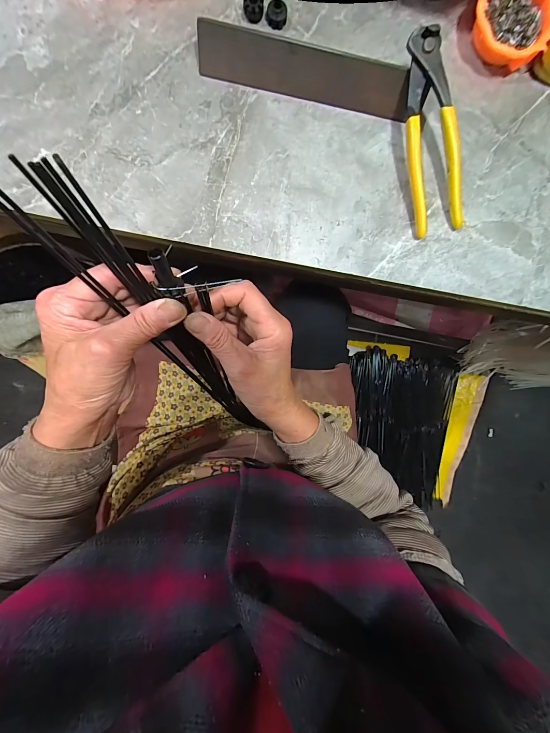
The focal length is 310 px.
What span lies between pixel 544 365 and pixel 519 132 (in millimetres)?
655

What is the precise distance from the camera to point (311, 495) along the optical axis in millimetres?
250

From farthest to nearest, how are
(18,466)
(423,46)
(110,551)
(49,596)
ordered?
(423,46), (18,466), (110,551), (49,596)

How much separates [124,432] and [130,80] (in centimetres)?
43.8

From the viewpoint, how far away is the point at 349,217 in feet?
1.032

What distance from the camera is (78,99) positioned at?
11.40 inches

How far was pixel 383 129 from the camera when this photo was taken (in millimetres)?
311

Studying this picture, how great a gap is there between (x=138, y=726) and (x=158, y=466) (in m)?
0.311

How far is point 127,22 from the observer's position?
0.947 ft

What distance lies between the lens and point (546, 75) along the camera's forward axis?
12.47 inches

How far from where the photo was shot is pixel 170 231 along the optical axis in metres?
0.303

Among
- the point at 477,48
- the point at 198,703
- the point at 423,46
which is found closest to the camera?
the point at 198,703

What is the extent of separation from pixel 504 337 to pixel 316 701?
1036mm

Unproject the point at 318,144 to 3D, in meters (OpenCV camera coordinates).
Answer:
(0.043, -0.223, 0.307)

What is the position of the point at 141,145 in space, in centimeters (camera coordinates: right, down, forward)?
(-12.9, -21.4, 29.5)

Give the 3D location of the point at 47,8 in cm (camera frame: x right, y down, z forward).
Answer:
(-21.1, -33.2, 28.3)

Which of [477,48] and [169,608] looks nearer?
[169,608]

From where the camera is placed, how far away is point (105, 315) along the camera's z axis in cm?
23.3

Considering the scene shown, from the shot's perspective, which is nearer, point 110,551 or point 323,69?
point 110,551

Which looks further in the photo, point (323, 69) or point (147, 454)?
point (147, 454)

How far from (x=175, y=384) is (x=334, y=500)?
307 mm

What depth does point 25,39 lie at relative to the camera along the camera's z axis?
0.283m

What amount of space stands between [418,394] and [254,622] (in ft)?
3.569
